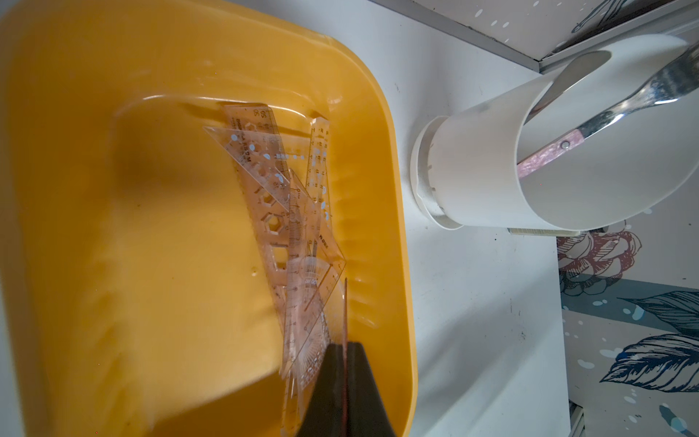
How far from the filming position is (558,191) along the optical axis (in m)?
0.217

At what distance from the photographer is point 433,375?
27.8 centimetres

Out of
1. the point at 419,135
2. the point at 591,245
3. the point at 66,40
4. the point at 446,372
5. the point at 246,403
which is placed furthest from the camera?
the point at 591,245

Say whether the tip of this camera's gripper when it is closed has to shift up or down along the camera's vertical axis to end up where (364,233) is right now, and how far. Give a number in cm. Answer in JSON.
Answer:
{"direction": "up", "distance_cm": 3.7}

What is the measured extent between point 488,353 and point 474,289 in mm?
94

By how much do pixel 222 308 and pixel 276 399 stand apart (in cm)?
7.6

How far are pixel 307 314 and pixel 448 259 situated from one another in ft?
0.660

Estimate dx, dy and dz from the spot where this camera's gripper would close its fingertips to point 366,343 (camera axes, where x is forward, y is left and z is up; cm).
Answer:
(10.0, -1.6, -4.6)

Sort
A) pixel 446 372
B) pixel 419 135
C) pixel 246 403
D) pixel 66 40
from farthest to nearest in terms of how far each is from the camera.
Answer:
pixel 446 372 > pixel 419 135 > pixel 246 403 > pixel 66 40

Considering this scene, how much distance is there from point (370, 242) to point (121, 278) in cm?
14.7

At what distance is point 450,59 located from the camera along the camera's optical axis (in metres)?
0.312

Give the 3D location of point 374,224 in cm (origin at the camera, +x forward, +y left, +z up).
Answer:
(17.5, -2.0, -0.7)

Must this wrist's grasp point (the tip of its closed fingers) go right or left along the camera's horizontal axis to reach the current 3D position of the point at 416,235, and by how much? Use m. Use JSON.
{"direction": "right", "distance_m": 0.078}

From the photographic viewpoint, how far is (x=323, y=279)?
18.3 cm

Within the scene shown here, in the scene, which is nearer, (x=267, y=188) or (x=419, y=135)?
(x=267, y=188)

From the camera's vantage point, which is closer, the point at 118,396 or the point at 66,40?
the point at 66,40

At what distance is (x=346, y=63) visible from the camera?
0.144 meters

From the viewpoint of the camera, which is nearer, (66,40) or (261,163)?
(66,40)

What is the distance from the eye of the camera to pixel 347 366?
0.082 m

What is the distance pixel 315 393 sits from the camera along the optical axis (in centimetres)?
6.9

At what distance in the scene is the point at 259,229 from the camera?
169 mm

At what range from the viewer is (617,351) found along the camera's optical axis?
51.7 centimetres

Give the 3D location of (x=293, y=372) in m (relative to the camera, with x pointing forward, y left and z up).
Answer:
(0.170, 0.036, -0.103)

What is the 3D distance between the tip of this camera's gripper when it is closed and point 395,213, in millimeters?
88

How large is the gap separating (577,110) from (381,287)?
8.23 inches

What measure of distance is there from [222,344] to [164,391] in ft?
0.115

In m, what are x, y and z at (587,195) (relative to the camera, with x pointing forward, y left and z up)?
(0.205, -0.203, 0.015)
